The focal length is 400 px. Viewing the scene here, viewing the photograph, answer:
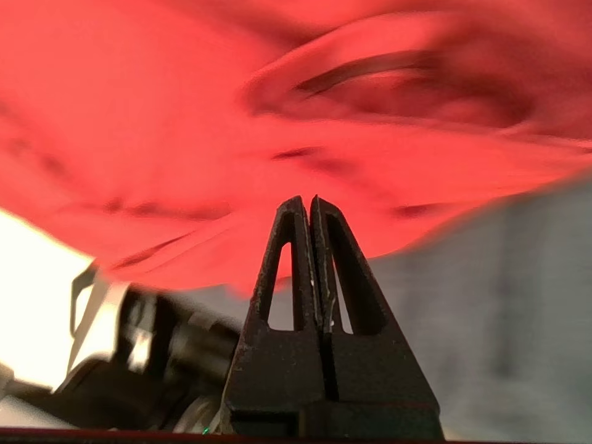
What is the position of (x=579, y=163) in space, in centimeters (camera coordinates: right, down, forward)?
(10.9, -2.3, 15.8)

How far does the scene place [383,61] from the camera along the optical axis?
170 mm

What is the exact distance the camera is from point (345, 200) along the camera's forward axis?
0.595ft

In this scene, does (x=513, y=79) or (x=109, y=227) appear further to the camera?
(x=109, y=227)

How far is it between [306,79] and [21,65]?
184mm

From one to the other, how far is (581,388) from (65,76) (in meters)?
0.309

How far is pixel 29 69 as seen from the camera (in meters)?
0.230

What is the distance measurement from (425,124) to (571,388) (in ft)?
0.445

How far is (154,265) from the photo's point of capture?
223 millimetres

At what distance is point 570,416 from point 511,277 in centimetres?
7.4

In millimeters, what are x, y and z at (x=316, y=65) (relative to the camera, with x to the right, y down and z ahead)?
(9, -69, 174)

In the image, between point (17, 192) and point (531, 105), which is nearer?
point (531, 105)

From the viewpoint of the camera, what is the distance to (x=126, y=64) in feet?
0.687

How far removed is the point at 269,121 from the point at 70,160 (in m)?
0.130

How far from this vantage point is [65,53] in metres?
0.219

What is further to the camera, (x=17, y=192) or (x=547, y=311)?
(x=17, y=192)

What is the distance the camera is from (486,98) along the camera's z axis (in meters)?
0.160

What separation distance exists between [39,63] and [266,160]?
157 millimetres

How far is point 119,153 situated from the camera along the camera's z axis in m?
0.220

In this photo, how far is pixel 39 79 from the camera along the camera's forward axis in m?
0.228

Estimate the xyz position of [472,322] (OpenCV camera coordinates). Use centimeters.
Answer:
(8.1, 4.6, 18.8)
